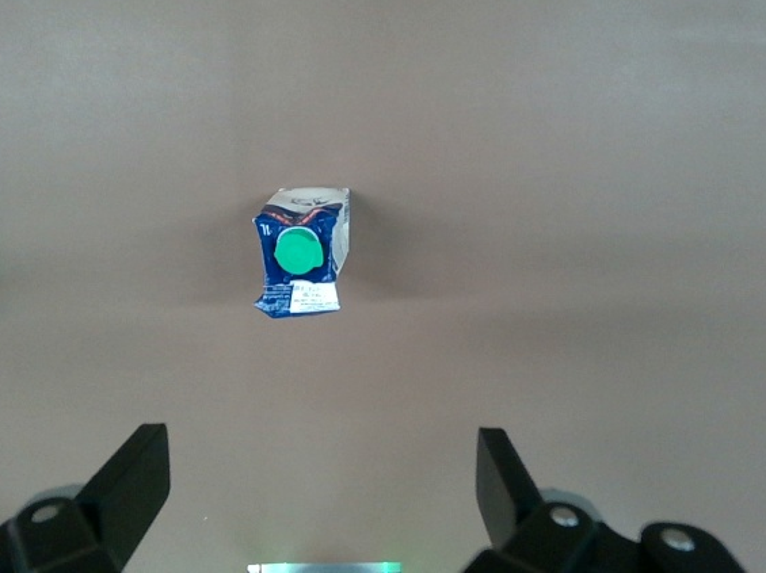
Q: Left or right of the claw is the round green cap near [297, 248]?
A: left
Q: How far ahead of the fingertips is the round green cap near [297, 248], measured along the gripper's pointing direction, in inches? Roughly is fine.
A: ~8 inches
